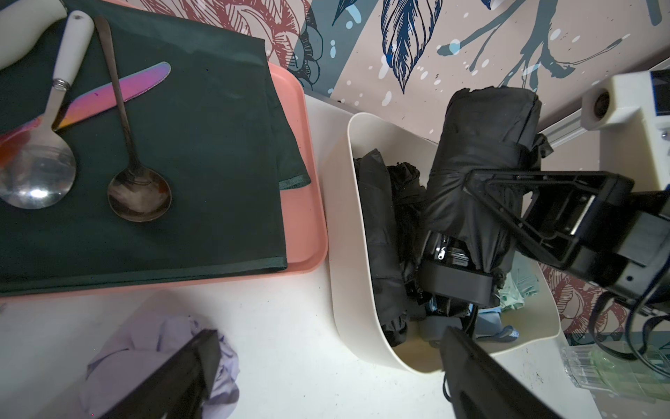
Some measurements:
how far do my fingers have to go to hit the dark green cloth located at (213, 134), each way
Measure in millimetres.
left: 119 millimetres, up: 40 millimetres, forward: 181 millimetres
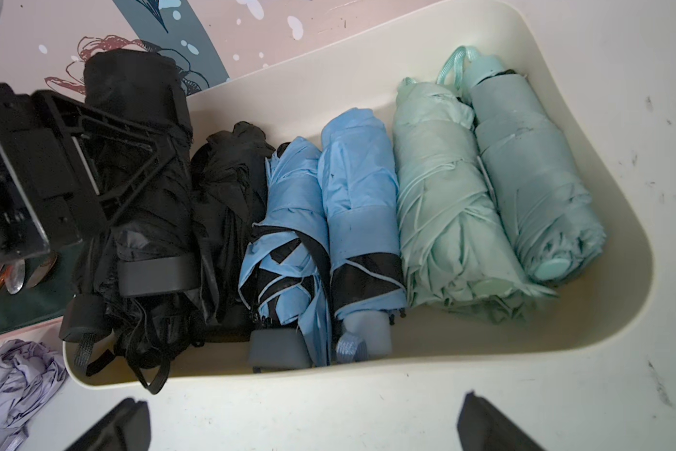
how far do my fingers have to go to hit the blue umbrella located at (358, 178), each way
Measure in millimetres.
right: 38 millimetres, up: 16 millimetres, forward: 152 millimetres
